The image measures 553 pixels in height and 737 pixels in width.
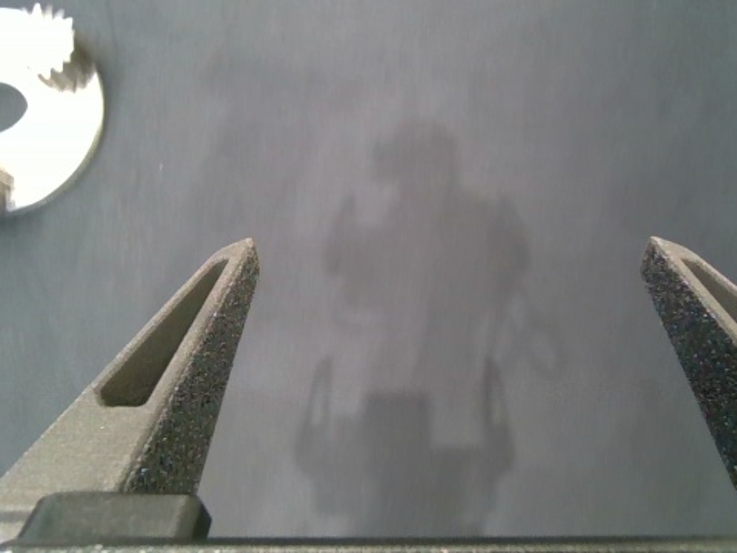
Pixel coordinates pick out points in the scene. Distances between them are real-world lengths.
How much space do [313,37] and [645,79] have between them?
243mm

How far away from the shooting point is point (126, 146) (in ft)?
1.14

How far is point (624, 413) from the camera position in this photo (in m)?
0.31

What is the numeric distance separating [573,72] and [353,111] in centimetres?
16.2

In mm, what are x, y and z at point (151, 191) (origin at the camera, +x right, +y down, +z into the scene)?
(-143, -56, 340)

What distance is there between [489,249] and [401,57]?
0.501ft

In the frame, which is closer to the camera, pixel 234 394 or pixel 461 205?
pixel 234 394

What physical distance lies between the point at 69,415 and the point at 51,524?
2.0cm

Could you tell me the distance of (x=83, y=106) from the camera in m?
0.34

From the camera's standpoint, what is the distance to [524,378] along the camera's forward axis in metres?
0.31

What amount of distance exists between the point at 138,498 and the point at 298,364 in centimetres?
25.3

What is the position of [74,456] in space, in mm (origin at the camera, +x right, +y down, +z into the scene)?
(-41, 25, 72)

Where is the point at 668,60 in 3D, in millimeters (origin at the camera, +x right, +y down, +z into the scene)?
(222, -160, 351)

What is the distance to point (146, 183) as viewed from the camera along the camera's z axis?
341 millimetres

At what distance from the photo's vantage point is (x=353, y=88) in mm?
352

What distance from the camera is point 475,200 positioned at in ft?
1.10

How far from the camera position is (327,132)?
0.35 metres

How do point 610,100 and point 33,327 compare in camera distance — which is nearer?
point 33,327

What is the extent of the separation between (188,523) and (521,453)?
10.96 inches

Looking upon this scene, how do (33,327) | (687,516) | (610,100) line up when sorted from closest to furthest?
1. (687,516)
2. (33,327)
3. (610,100)

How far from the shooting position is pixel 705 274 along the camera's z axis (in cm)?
10.4

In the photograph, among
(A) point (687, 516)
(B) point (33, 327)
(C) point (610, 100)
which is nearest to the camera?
(A) point (687, 516)
